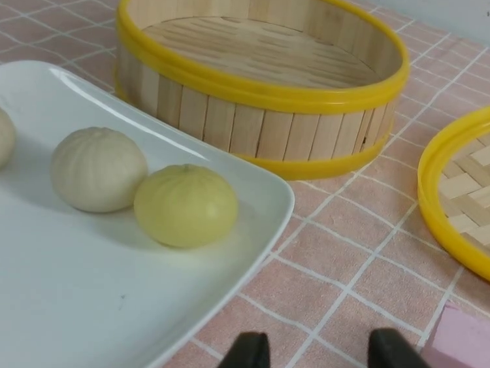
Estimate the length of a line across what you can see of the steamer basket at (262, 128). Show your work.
Real size ≈ 21.9 cm
Edge pixels: (119, 3), (391, 123)
Size in pixels = sqrt((391 - 119)^2 + (123 - 3)^2) = 297 px
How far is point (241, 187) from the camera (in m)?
0.370
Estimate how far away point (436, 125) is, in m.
0.521
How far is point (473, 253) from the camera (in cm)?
35.7
